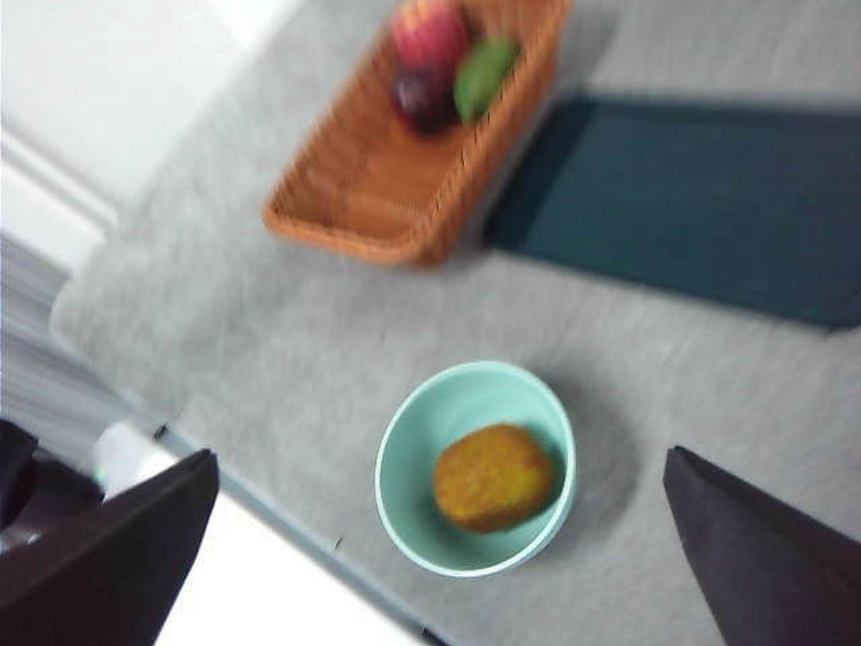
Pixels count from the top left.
In reality, the yellowish fruit is 69 millimetres wide.
The yellowish fruit is at a depth of 338 millimetres.
The segment joining the yellowish fruit @ [494, 474] and the bowl @ [405, 491] has a length of 61 millimetres.
From where the picture was taken, the bowl is about 366 millimetres away.
